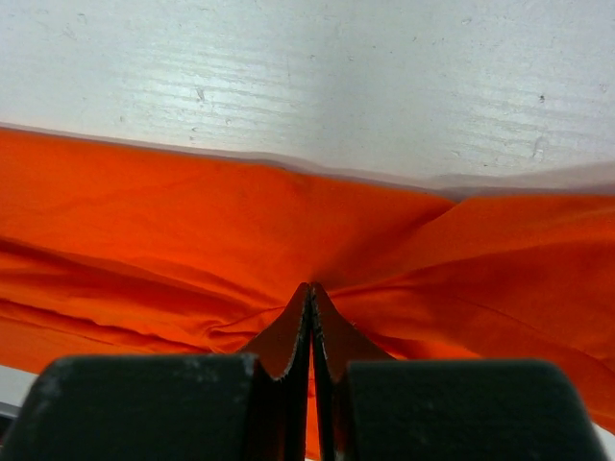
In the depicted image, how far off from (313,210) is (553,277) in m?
0.090

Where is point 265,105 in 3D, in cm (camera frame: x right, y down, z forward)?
(-1.7, -4.6, 13.3)

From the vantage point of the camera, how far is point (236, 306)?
0.188m

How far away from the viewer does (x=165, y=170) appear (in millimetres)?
156

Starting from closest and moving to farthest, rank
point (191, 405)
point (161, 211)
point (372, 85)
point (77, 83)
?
point (191, 405) < point (372, 85) < point (77, 83) < point (161, 211)

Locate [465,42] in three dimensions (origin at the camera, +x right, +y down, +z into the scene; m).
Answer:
(0.043, -0.056, 0.108)

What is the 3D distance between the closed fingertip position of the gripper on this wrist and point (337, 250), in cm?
1.7

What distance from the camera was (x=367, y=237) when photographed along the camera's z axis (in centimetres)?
14.8

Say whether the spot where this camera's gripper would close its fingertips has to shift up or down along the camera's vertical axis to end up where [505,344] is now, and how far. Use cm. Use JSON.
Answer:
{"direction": "down", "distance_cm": 2.3}

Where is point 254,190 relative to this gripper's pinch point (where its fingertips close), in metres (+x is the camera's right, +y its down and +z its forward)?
(-0.023, -0.036, 0.002)

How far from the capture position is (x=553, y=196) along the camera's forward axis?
127 millimetres

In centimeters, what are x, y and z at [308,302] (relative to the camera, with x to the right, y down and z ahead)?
(-0.2, 2.1, 12.2)

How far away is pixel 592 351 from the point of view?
0.435 ft

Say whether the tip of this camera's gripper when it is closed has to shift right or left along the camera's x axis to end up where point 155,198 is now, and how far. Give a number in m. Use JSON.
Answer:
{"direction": "left", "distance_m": 0.068}

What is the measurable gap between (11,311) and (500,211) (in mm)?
299

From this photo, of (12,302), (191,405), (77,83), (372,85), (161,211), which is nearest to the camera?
(191,405)

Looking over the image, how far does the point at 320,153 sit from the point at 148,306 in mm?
130

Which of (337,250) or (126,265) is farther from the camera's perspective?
(126,265)

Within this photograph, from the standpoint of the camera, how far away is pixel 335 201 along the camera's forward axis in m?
0.145

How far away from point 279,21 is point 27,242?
183mm

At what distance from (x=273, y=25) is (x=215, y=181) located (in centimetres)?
6.3

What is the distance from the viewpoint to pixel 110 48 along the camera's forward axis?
0.132 meters

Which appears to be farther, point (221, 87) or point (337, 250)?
point (337, 250)

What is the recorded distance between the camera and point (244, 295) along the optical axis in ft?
0.599

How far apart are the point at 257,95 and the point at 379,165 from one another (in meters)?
0.050

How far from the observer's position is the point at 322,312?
0.109 metres
